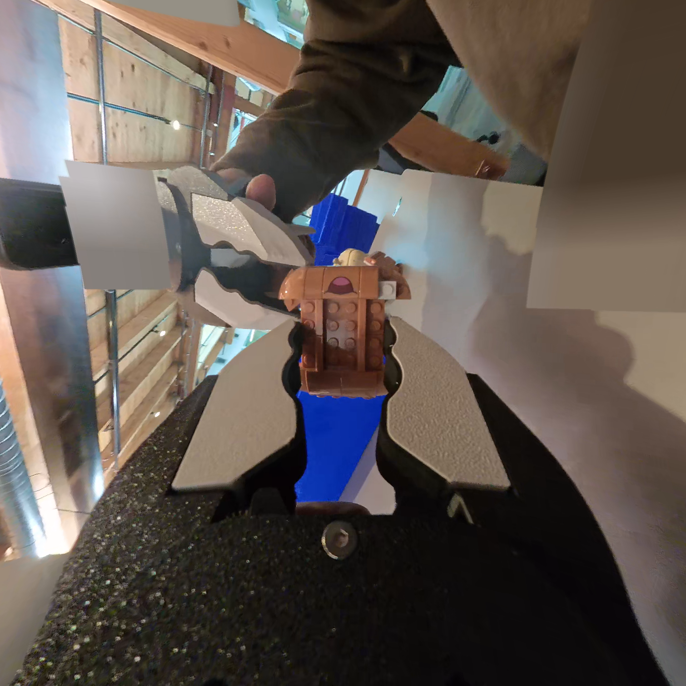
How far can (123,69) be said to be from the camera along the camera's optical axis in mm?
3207

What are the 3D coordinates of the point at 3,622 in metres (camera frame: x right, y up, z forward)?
(-0.506, -0.417, 0.428)

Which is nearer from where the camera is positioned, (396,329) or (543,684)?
(543,684)

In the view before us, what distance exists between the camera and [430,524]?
0.169 feet

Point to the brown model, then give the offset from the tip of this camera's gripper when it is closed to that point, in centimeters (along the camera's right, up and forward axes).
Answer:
[339,326], offset (0.0, -0.2, -1.5)

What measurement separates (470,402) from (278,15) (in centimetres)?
588.1

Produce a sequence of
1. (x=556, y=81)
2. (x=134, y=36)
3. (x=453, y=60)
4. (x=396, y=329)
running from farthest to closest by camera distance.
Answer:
(x=134, y=36), (x=453, y=60), (x=556, y=81), (x=396, y=329)

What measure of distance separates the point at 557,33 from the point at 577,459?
211 mm

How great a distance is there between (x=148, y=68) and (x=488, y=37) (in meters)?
5.27

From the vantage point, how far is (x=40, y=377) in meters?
2.47

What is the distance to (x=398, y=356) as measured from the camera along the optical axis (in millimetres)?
101

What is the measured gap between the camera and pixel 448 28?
181 millimetres

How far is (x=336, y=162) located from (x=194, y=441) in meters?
0.27

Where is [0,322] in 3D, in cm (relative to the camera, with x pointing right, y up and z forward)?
(-251.5, 15.1, 211.1)

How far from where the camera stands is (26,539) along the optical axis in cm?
278.3

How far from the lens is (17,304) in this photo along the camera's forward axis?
2.11m

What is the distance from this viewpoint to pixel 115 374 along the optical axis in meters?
4.04
